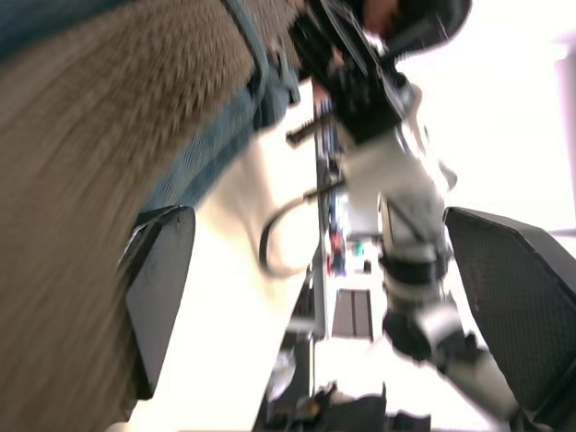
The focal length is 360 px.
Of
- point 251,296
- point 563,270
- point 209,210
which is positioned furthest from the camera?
point 251,296

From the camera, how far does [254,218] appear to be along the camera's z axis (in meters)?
0.331

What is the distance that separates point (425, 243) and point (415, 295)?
0.190 ft

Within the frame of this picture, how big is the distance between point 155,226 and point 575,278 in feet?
0.245

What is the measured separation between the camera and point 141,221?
7.0 centimetres

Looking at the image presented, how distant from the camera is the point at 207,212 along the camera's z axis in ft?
0.803

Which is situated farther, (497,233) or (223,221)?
(223,221)

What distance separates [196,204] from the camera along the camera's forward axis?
225 mm

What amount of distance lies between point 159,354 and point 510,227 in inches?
2.93

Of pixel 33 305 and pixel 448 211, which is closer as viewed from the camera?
pixel 33 305

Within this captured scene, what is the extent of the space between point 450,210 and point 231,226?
0.205 metres

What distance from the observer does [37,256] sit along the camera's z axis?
101 mm

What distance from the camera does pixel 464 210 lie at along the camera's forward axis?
3.76 inches

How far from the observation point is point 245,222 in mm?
311

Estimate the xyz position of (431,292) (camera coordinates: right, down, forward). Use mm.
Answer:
(130, 69, 329)

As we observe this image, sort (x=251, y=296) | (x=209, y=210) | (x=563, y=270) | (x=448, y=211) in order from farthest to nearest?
(x=251, y=296) > (x=209, y=210) > (x=448, y=211) > (x=563, y=270)

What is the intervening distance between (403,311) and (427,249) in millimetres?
72

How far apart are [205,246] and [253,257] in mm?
91

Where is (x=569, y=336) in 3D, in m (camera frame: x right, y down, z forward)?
(0.046, 0.020, 0.058)

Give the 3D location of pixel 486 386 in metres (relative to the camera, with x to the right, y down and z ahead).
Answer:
(0.169, 0.145, 0.307)

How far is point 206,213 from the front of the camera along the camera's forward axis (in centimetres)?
24.3

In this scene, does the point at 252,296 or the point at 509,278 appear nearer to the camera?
the point at 509,278

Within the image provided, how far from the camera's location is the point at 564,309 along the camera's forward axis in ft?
0.194
